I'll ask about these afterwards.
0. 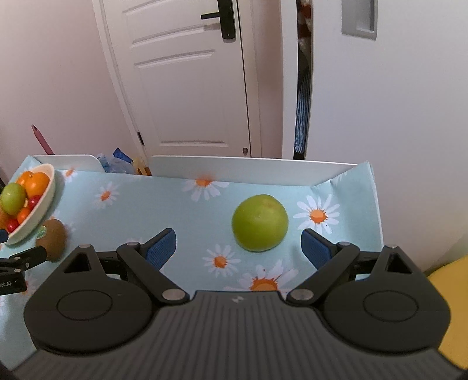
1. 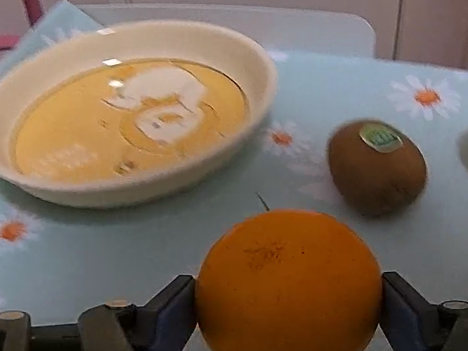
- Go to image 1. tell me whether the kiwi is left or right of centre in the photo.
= right
